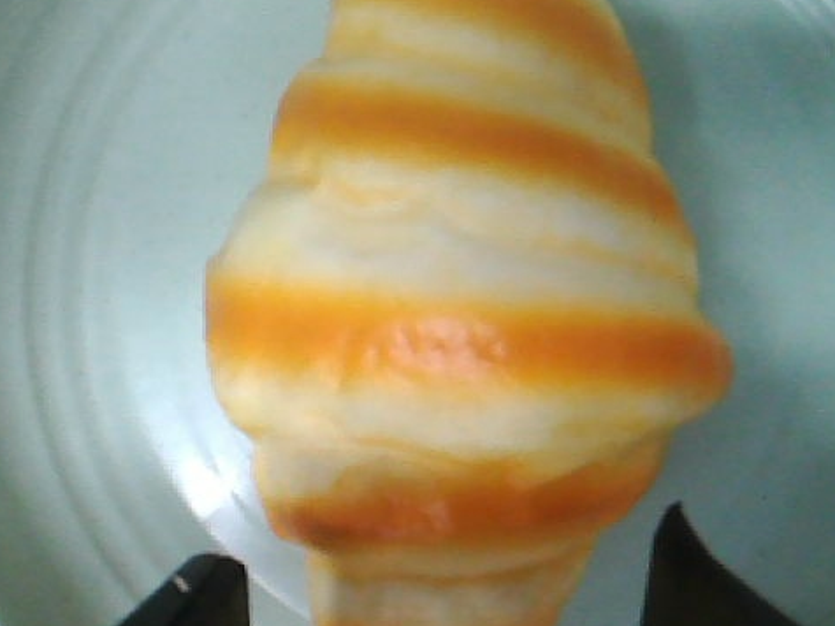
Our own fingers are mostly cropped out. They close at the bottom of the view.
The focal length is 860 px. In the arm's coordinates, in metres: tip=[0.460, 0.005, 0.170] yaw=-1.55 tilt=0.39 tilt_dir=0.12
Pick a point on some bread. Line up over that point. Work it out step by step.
Bread: at (463, 347)
Where the gripper would land: (449, 593)
Offset right in the picture ≈ 0.003 m
Offset up in the picture ≈ 0.035 m
Picture right, in the arm's axes = (cos(yaw), sin(yaw)) = (cos(-1.55), sin(-1.55)) = (0.021, -1.000)
Picture up, in the arm's axes = (-sin(yaw), cos(yaw)) = (1.000, 0.021)
Move = offset right · picture right + offset up · picture up = 0.003 · (0.021, -1.000) + 0.035 · (1.000, 0.021) = (0.035, -0.002) m
New position = tip + move = (0.460, 0.005) + (0.035, -0.002) = (0.495, 0.003) m
Length of the move = √(0.035² + (-0.002)²) = 0.035 m
Lined up before moving (within 0.02 m)? 0.035 ≥ 0.02, so no
